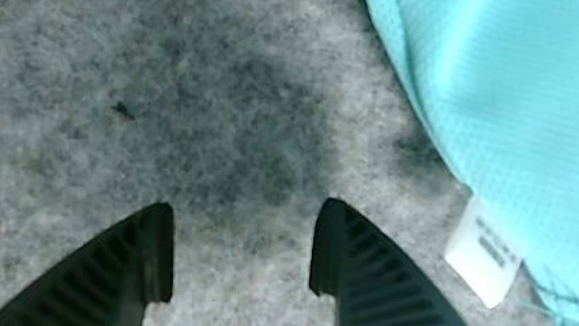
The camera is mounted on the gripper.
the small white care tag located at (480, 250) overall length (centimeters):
2
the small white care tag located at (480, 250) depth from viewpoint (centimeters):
14
